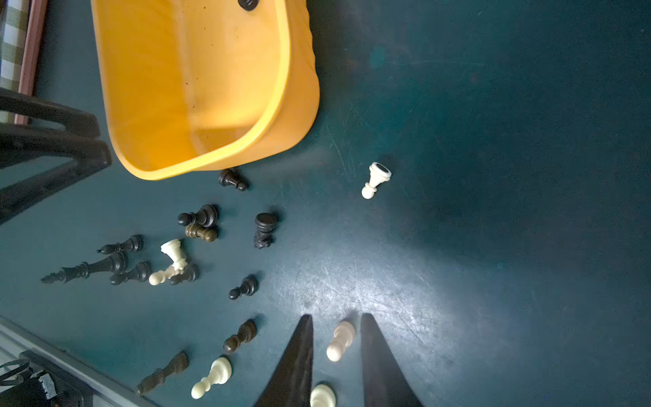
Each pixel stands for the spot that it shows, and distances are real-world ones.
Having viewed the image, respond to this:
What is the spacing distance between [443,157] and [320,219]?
0.100 meters

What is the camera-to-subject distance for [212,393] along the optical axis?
23.7 cm

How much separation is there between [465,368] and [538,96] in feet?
0.549

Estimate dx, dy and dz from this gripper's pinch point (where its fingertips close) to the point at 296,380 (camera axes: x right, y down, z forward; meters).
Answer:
(-0.010, -0.005, -0.033)

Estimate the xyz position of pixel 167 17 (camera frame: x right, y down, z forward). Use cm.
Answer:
(-15.9, -16.8, 22.3)

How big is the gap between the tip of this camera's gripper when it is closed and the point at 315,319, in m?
0.106

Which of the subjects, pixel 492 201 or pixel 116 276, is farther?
pixel 116 276

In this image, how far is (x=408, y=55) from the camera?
0.162m

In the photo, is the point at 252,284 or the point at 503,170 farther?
the point at 252,284

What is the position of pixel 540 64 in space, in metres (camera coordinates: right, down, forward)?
(0.126, -0.076, 0.136)

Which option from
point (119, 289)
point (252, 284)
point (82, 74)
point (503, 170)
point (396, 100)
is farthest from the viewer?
point (82, 74)

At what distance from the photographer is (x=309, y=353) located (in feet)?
0.262

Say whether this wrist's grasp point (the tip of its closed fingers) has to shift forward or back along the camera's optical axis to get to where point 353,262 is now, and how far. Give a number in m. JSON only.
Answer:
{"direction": "forward", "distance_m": 0.084}

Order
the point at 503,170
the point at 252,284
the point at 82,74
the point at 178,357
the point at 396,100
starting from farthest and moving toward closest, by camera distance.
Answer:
the point at 82,74, the point at 178,357, the point at 252,284, the point at 396,100, the point at 503,170

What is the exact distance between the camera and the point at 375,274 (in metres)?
0.173

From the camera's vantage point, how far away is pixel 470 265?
0.151 meters

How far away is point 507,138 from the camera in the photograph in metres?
0.142

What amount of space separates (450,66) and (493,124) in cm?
4.6

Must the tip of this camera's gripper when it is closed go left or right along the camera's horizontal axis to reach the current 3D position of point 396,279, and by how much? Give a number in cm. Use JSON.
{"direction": "right", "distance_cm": 4.9}

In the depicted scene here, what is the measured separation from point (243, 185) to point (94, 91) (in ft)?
0.937

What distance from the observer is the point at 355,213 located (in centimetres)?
17.8

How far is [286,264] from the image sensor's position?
20.2 cm

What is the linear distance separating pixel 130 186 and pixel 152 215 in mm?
52

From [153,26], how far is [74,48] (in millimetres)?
233

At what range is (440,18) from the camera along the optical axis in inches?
6.08

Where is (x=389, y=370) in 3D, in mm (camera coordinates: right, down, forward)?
(17, 45, 65)

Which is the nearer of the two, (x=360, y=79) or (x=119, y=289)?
(x=360, y=79)
